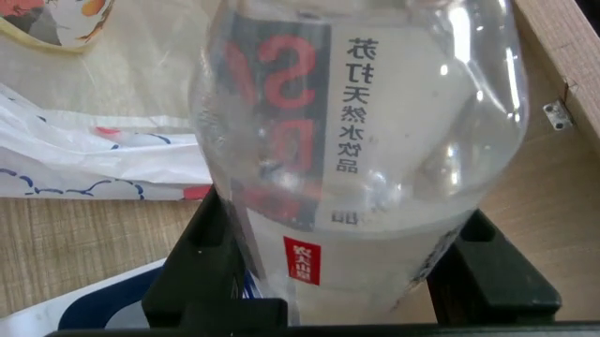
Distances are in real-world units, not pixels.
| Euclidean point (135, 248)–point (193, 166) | 66 mm |
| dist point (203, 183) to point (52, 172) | 79 mm |
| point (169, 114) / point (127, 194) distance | 89 mm |
